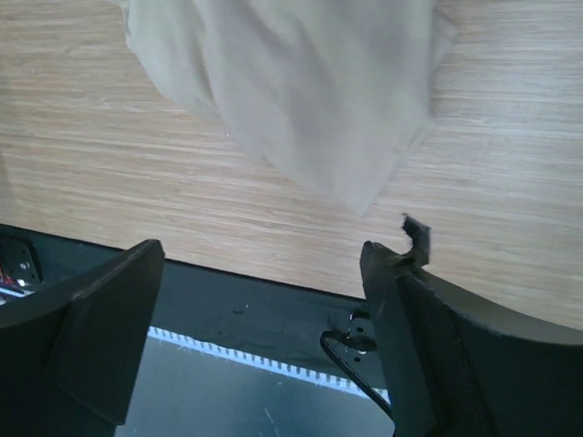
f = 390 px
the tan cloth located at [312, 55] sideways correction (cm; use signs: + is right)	3.4
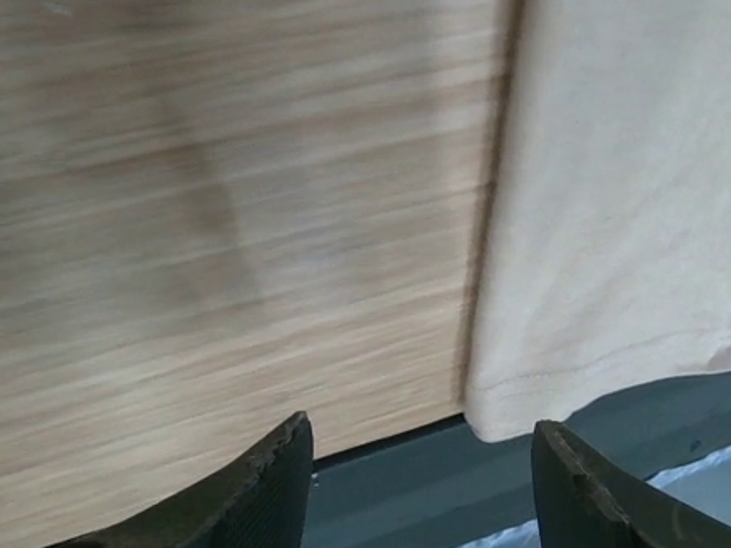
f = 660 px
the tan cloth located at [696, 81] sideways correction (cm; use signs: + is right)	6.7
